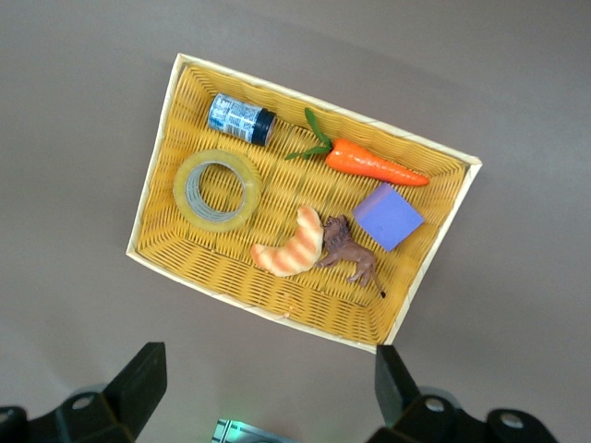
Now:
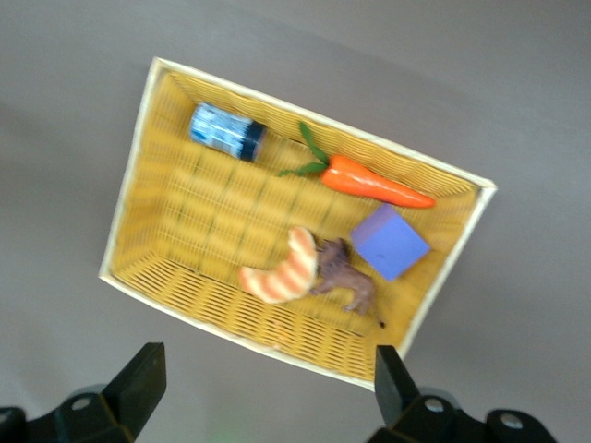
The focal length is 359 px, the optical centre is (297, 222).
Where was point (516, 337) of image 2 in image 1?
[505, 304]
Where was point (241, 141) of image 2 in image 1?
[254, 127]
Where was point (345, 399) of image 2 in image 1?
[350, 366]
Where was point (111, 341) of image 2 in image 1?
[133, 316]
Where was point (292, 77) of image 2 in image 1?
[297, 70]
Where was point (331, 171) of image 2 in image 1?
[335, 153]
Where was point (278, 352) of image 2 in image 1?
[288, 319]
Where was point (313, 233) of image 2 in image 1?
[319, 212]
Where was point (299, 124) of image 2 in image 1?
[306, 110]
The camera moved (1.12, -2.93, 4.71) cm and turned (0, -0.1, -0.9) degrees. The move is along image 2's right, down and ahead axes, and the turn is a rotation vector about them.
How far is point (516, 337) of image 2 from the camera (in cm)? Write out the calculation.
Match in image 1: (505, 304)
Lens distortion: small
Without the rotation = (505, 304) rotated by (0, 0.1, 0.9) degrees = (505, 307)
Shift in y = 307 - 337 = -30 px
Pixels from centre = 307 - 222 = 85 px
Depth = (focal length · move down - pixels from centre · move ahead) / shift = (359 · (-2.93) - 85 · 4.71) / (-30) = (-1051.87 - 400.35) / (-30) = -1452.22 / (-30) = 48.4 cm
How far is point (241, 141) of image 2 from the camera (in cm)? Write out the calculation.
Match in image 1: (254, 127)
Lens distortion: small
Without the rotation = (254, 127) rotated by (0, 0.1, 0.9) degrees = (256, 126)
Shift in x = 256 - 241 = 15 px
Pixels from centre = 256 - 297 = -41 px
Depth = (focal length · move right - pixels from centre · move ahead) / shift = (359 · 1.12 - (-41) · 4.71) / 15 = (402.08 - (-193.11)) / 15 = 595.19 / 15 = 39.7 cm
